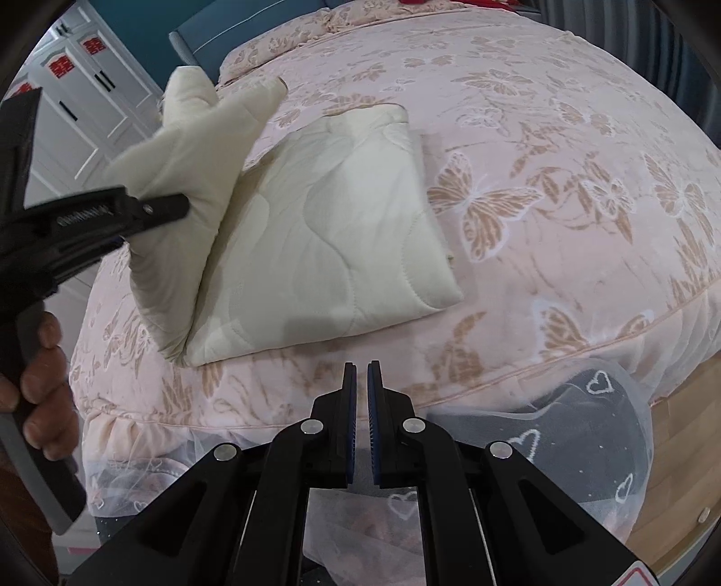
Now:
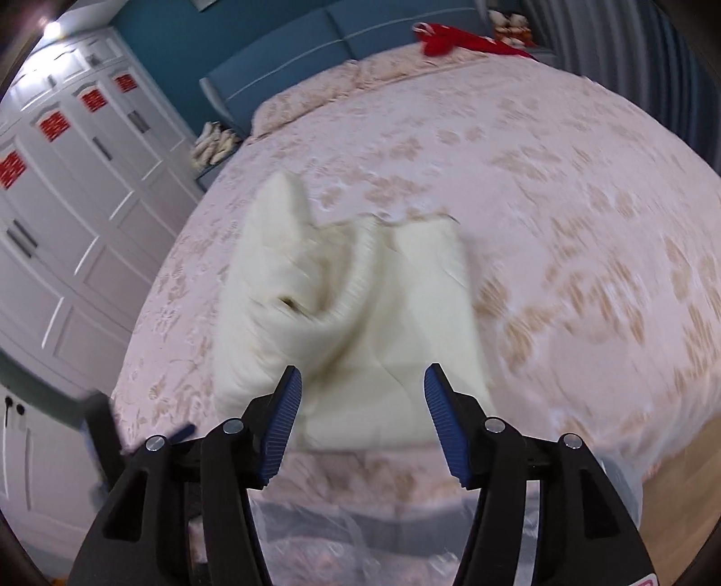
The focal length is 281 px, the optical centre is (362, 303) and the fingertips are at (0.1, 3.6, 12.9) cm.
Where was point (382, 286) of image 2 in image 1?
[312, 163]
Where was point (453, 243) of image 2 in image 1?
[398, 122]
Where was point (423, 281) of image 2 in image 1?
[358, 148]
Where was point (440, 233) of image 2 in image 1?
[383, 113]
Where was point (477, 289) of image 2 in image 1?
[435, 176]
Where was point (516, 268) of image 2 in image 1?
[479, 159]
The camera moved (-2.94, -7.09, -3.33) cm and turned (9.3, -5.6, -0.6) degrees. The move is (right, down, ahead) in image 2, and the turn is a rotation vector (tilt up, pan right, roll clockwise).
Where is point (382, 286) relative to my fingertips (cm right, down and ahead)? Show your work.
In image 1: (312, 163)
Lens distortion: too large to triangulate
Depth by eye ≈ 27.4 cm
Right of the camera = (x - centre x) * depth / focal length = (382 - 362) * 27.4 / 281 = 2.0 cm
Down from the camera = (y - centre y) * depth / focal length = (286 - 303) * 27.4 / 281 = -1.7 cm
Offset = (right, down, depth) - fingertips = (2.0, -1.7, 27.4) - (0.1, 3.6, 12.9) = (1.9, -5.3, 14.5) cm
Would the fingertips close on that exact spot? no
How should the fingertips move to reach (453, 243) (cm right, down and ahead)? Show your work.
In image 1: (398, 122)
Lens distortion: too large to triangulate
Depth by eye ≈ 27.9 cm
Right of the camera ≈ 9.6 cm
Down from the camera ≈ -6.3 cm
Offset = (right, down, depth) - fingertips = (9.6, -6.3, 27.9) - (0.1, 3.6, 12.9) = (9.5, -9.9, 15.0) cm
Would the fingertips close on that exact spot? no
